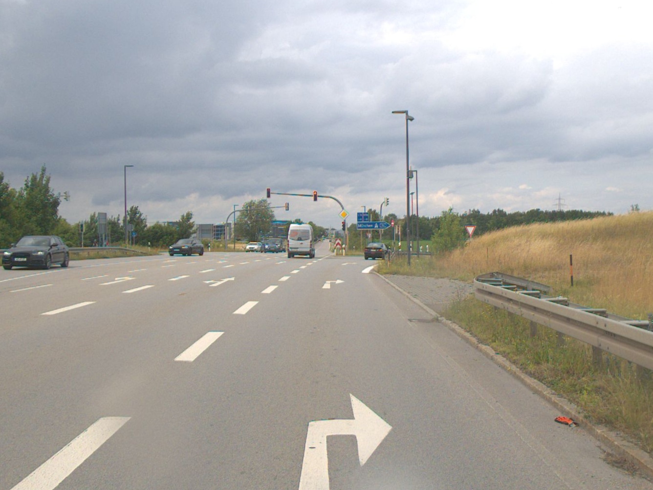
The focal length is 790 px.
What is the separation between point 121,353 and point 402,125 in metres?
26.3

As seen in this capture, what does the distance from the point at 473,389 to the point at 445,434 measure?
2088 millimetres

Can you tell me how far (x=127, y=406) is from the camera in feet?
24.5

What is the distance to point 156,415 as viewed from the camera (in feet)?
23.4

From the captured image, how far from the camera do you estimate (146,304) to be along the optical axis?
18844mm

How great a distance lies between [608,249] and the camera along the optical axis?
1316 inches

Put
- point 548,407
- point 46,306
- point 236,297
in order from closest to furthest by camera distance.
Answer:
point 548,407
point 46,306
point 236,297

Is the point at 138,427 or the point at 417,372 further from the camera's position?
the point at 417,372

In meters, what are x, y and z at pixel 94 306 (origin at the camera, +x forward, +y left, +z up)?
(18.29, 5.34, -1.34)

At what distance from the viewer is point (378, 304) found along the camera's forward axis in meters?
19.2

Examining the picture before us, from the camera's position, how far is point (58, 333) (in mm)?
12958

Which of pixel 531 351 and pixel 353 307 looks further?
pixel 353 307

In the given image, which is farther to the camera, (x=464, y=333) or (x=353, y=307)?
(x=353, y=307)

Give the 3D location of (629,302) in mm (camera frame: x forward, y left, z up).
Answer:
(15080, -5825, -1055)

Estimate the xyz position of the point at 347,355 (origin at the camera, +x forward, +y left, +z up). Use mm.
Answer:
(10822, -283, -1443)

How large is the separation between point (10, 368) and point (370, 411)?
4683 mm

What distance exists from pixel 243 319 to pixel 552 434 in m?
9.68

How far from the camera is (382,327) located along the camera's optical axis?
47.3 feet

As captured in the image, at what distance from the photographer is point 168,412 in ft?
23.5

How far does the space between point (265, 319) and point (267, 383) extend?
6.94m

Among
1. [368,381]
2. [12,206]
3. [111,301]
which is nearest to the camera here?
[368,381]

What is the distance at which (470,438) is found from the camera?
629 cm

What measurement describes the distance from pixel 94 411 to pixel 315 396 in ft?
7.03
